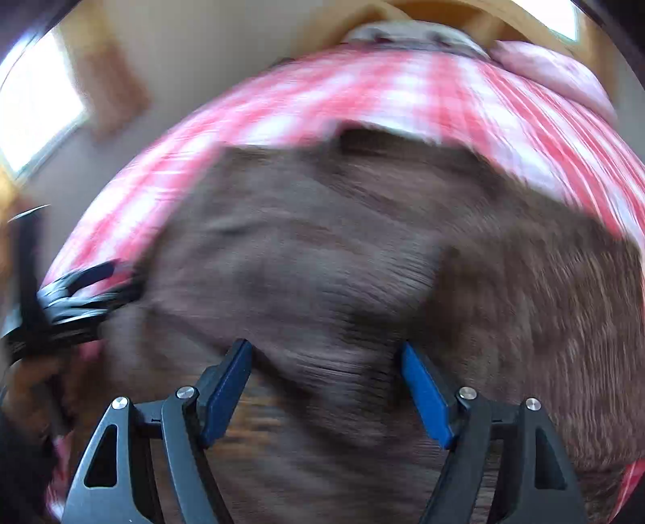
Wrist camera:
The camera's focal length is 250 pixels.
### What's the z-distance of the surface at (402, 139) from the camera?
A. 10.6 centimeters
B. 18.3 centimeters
B. 18.3 centimeters

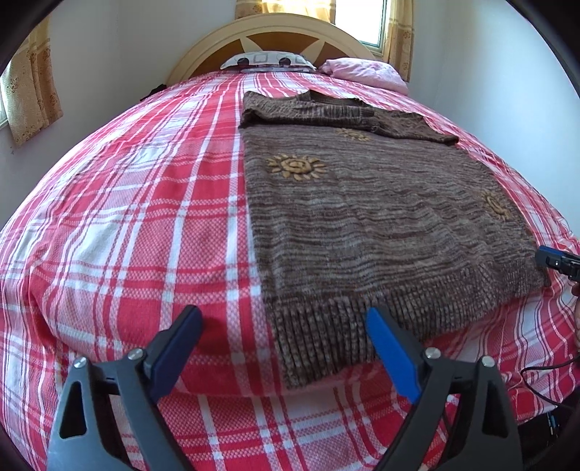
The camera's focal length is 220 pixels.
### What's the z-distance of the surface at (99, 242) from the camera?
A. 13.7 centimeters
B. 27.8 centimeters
A. 13.7 centimeters

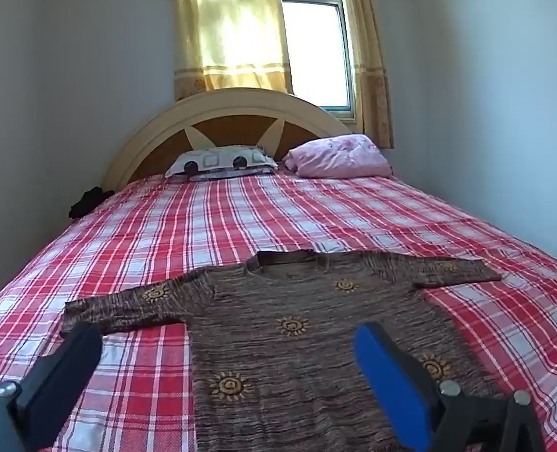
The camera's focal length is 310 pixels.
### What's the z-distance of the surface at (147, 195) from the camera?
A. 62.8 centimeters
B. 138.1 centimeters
B. 138.1 centimeters

